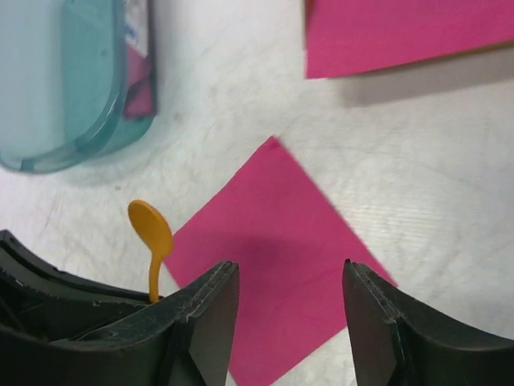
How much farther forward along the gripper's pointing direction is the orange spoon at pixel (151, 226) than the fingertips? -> 7.2 centimetres
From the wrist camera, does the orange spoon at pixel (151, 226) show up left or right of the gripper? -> Left
